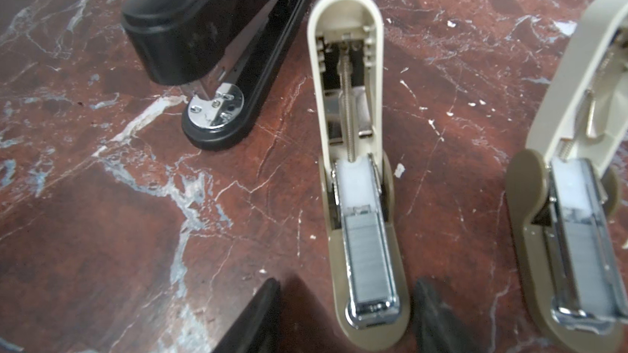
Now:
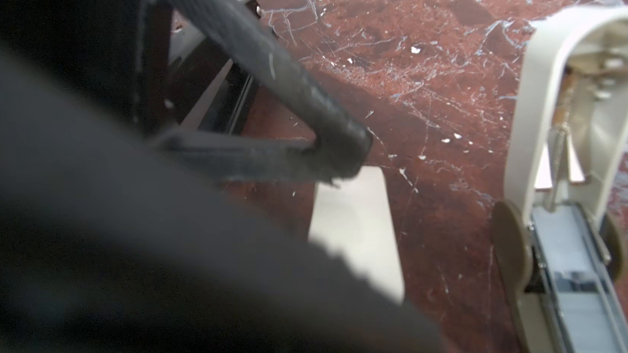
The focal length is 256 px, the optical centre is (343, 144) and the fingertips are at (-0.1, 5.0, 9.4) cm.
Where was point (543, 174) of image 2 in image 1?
[568, 126]
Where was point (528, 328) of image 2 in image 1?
[530, 249]
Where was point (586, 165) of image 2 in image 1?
[602, 125]
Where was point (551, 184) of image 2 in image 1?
[572, 137]
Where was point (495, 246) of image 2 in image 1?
[506, 191]
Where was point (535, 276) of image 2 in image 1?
[544, 208]
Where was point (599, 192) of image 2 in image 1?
[608, 147]
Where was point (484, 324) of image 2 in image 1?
[490, 248]
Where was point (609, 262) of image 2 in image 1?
[606, 201]
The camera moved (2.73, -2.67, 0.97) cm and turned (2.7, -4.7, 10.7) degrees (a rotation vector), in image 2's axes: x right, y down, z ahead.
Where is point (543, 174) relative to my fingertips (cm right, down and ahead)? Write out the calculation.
Same point in image 1: (568, 126)
Lens distortion: small
With the camera's turn undone = (568, 126) rotated by (-2.7, 4.7, -10.7) degrees = (600, 91)
Parallax in y = 91 - 174 = -83 px
Pixels from centre = 91 - 144 = -53 px
Depth = (focal length * move down - pixels from centre * move ahead) / parallax = (256 * (-2.67) - (-53) * 0.97) / (-83) = (-683.52 - (-51.41)) / (-83) = -632.11 / (-83) = 7.6 cm
Right of the camera = (x - centre x) * depth / focal length = (543 - 343) * 7.6 / 256 = 5.9 cm
Down from the camera = (y - centre y) * depth / focal length = (174 - 144) * 7.6 / 256 = 0.9 cm
From the fingertips = (right, down, depth) - fingertips = (5.9, 0.9, 7.6) - (-0.1, 5.0, 9.4) = (6.0, -4.1, -1.8) cm
Would closing now pinch that exact spot? no
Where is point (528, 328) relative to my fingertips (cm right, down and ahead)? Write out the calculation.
Same point in image 1: (530, 249)
Lens distortion: small
With the camera's turn undone = (530, 249) rotated by (-2.7, 4.7, -10.7) degrees = (588, 229)
Parallax in y = 229 - 328 = -99 px
Pixels from centre = 229 - 144 = 85 px
Depth = (focal length * move down - pixels from centre * move ahead) / parallax = (256 * (-2.67) - 85 * 0.97) / (-99) = (-683.52 - 82.45) / (-99) = -765.97 / (-99) = 7.7 cm
Right of the camera ~ 5.7 cm
Down from the camera ~ 5.2 cm
From the fingertips = (right, down, depth) - fingertips = (5.7, 5.2, 7.7) - (-0.1, 5.0, 9.4) = (5.8, 0.2, -1.7) cm
Would closing now pinch that exact spot? no
